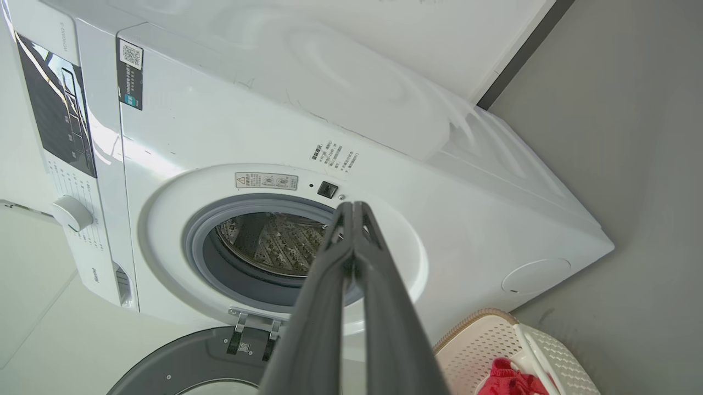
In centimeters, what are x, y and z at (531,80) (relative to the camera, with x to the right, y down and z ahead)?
(51.4, -32.1, 75.4)

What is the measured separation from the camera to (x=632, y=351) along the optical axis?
37.2 cm

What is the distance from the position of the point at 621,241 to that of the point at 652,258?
49 millimetres

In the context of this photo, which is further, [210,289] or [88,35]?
[210,289]

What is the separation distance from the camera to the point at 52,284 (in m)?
1.063

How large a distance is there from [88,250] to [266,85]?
18.87 inches

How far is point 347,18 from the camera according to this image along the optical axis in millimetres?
742

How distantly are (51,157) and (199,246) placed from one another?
227 millimetres

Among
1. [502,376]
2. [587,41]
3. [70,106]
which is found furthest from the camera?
[587,41]

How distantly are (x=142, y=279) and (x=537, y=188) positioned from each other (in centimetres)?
73.7

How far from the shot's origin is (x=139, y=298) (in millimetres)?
553

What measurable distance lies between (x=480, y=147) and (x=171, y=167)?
48.3 cm

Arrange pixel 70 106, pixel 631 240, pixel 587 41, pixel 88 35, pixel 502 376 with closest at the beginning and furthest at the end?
pixel 88 35, pixel 70 106, pixel 631 240, pixel 502 376, pixel 587 41

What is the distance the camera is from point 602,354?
40.7 centimetres

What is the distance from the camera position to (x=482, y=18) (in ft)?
2.385

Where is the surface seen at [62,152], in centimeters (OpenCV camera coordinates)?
(-37.2, -5.3, 33.2)

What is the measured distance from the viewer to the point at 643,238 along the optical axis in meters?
0.407

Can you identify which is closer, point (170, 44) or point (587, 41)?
point (170, 44)

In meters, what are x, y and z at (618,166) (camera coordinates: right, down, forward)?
(0.492, -0.050, 0.478)

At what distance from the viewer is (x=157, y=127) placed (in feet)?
0.963

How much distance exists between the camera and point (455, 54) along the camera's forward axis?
0.790 metres

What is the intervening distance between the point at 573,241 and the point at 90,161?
690 mm

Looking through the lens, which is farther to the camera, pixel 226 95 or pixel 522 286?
pixel 522 286
